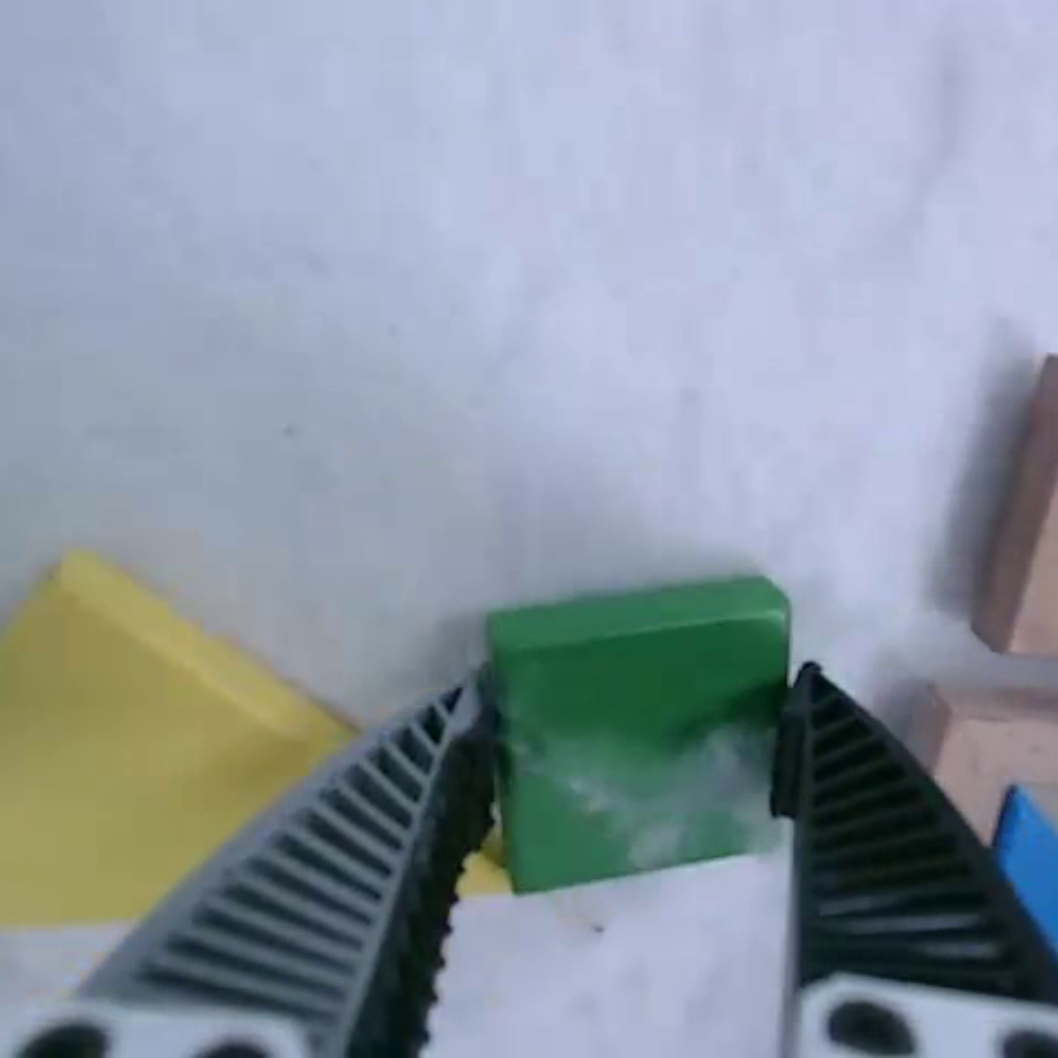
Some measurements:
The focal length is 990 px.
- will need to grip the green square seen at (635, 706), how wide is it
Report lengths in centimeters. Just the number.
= 3
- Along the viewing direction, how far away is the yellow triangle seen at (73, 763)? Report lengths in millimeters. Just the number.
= 121
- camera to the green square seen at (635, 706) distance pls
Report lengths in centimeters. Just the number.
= 11
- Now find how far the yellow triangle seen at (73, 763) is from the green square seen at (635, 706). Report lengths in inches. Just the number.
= 3
